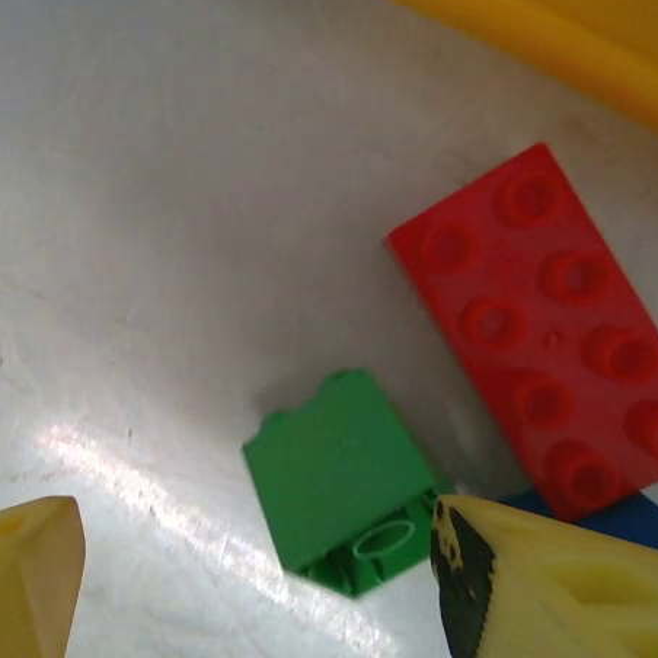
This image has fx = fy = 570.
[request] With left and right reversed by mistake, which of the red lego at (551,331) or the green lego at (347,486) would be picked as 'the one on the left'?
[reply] The red lego
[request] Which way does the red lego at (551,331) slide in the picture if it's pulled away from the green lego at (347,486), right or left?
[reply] Right
